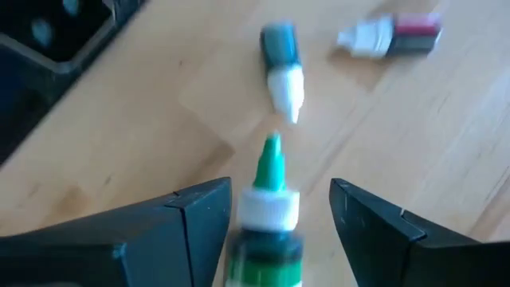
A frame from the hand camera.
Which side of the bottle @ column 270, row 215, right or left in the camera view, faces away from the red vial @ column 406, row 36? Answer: Left
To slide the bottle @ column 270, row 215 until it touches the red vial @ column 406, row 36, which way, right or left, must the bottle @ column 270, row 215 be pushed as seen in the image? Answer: Right
